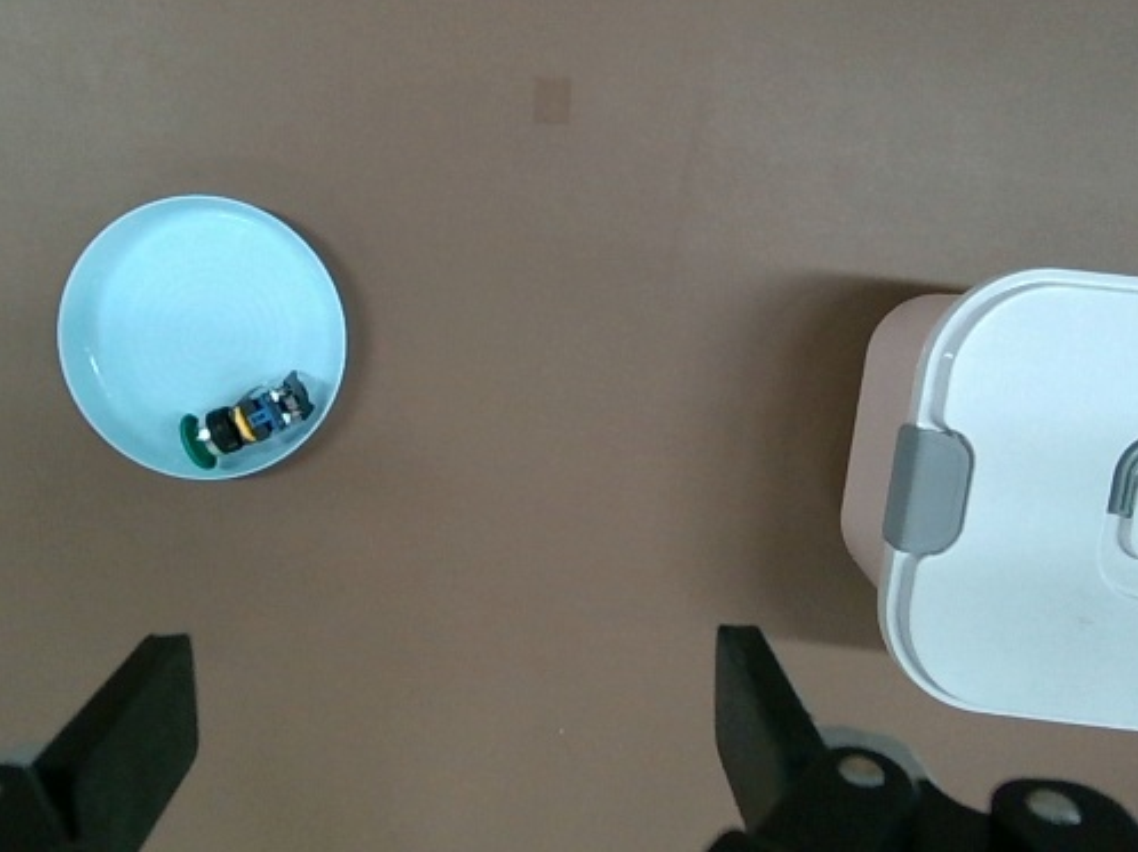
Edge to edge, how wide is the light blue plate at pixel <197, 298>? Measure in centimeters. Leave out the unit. 18.5
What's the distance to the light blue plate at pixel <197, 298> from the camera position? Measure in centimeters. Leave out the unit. 57.9
